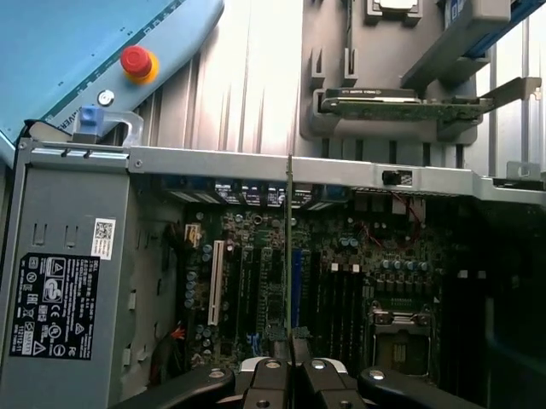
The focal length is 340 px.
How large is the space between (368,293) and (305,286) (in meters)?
0.07

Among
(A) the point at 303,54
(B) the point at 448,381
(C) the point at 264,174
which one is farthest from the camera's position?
(A) the point at 303,54

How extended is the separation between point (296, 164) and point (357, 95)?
0.14 m

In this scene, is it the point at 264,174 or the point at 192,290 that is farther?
the point at 192,290

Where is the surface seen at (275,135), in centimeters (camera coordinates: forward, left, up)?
(38.8, -0.3, 8.4)

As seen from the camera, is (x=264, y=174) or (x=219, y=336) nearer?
(x=264, y=174)

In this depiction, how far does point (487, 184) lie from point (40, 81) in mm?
438

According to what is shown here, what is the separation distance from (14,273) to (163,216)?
0.367ft

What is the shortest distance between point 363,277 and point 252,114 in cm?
22.0

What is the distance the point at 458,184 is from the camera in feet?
0.71

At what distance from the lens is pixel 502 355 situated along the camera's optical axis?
330mm

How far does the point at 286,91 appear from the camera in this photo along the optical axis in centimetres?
39.4

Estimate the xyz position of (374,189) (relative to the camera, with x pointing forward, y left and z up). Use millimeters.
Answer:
(232, -70, 13)

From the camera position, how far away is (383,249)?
362mm

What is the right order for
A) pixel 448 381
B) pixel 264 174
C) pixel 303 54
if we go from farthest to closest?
pixel 303 54 → pixel 448 381 → pixel 264 174

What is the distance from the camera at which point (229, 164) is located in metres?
0.21

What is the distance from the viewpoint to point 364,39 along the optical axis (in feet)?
1.30

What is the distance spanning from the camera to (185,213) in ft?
1.18

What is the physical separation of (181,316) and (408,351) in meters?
0.24

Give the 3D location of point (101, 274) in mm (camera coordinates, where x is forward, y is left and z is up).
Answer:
(212, 108, -42)

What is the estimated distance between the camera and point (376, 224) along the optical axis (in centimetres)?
35.3

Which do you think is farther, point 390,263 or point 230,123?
point 230,123

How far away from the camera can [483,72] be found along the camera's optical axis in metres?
0.41
